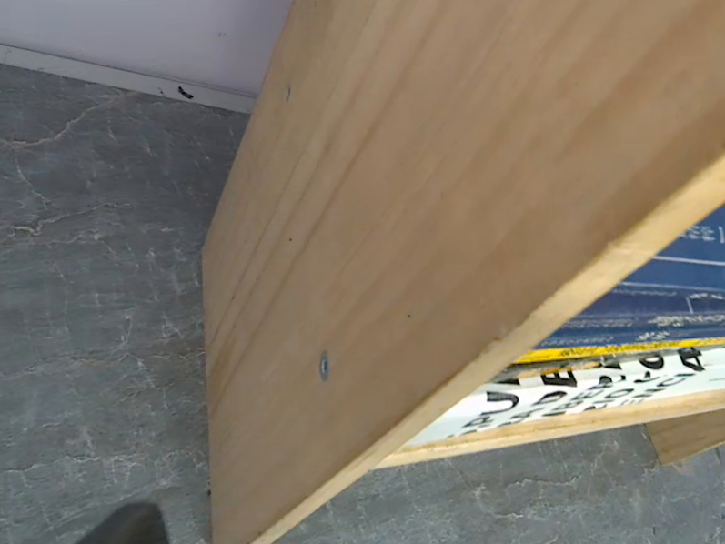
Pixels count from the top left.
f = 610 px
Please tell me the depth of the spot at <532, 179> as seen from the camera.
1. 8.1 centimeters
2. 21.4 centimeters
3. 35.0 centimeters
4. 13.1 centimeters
4.
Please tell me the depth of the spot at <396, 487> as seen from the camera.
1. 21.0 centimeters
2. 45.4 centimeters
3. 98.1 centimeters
2.
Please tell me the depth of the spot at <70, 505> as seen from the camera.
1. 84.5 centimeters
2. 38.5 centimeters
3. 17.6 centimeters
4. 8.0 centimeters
2.
